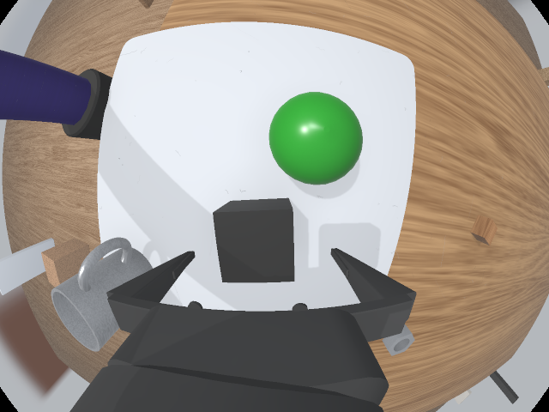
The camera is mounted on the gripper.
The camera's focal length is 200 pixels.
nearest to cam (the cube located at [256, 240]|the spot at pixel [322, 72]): The cube located at [256, 240].
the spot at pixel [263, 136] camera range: 7 inches.
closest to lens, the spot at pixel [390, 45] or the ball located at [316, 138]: The ball located at [316, 138].
